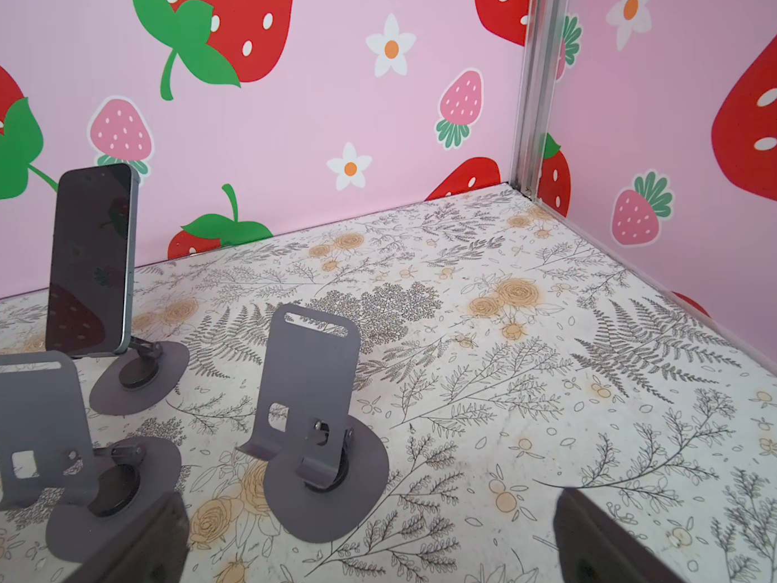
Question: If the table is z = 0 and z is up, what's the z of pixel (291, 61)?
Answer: 18.7 centimeters.

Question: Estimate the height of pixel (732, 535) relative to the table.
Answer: 0.0 centimeters.

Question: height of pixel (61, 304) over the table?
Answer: 8.6 centimeters.

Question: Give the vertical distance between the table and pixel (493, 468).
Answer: 0.0 centimeters.

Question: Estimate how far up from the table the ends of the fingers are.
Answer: 15.1 centimeters.

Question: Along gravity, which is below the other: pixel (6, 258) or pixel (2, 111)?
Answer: Pixel (6, 258).

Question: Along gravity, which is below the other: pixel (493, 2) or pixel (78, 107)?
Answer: Pixel (78, 107).

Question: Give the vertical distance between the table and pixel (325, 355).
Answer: 9.9 centimeters.

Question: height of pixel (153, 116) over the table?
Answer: 15.7 centimeters.

